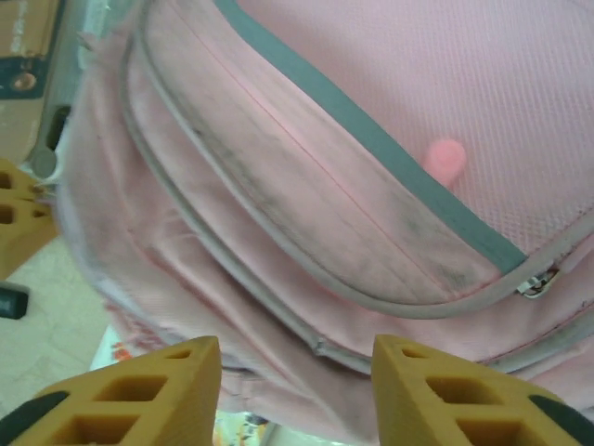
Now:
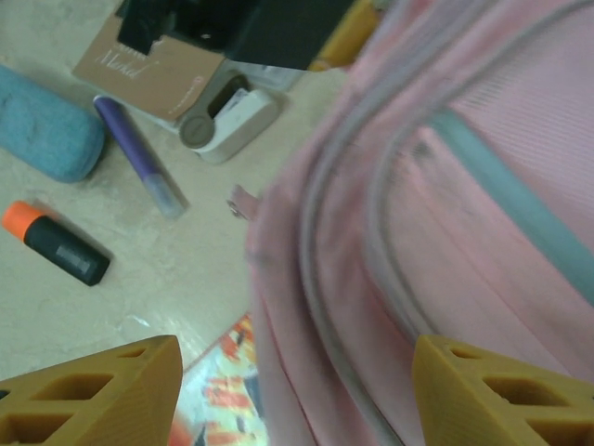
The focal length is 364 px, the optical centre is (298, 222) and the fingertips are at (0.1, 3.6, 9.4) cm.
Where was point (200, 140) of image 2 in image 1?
[48, 170]
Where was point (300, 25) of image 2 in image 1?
out of view
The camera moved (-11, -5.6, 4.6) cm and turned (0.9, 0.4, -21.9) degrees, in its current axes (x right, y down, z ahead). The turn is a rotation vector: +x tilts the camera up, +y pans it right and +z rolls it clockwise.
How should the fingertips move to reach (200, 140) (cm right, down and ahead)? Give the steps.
Same point in image 1: (48, 170)
Lens distortion: small
Corrected for the turn = (48, 170) rotated by (-0.9, -0.4, 21.9) degrees = (82, 86)
Disparity in x = 82 - 200 = -118 px
Pixels from centre = 82 - 298 = -216 px
Depth = (focal length * move right - pixels from centre * move ahead) / disparity = (364 * (-11) - (-216) * 4.6) / (-118) = (-4004 - (-993.6)) / (-118) = -3010.4 / (-118) = 25.5 cm
Right of the camera = (x - centre x) * depth / focal length = (200 - 298) * 25.5 / 364 = -6.9 cm
Down from the camera = (y - centre y) * depth / focal length = (140 - 222) * 25.5 / 364 = -5.7 cm
From the fingertips = (right, down, depth) - fingertips = (-6.9, -5.7, 25.5) - (0.1, 3.6, 9.4) = (-7.0, -9.3, 16.1) cm
Would the fingertips close on that exact spot? no
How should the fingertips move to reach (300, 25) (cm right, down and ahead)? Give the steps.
Same point in image 1: out of view, so can't triangulate
Depth ~ 12.6 cm
Right of the camera = (x - centre x) * depth / focal length = (300 - 298) * 12.6 / 364 = 0.1 cm
Down from the camera = (y - centre y) * depth / focal length = (25 - 222) * 12.6 / 364 = -6.8 cm
From the fingertips = (right, down, depth) - fingertips = (0.1, -6.8, 12.6) - (0.1, 3.6, 9.4) = (0.0, -10.4, 3.2) cm
Would the fingertips close on that exact spot? no
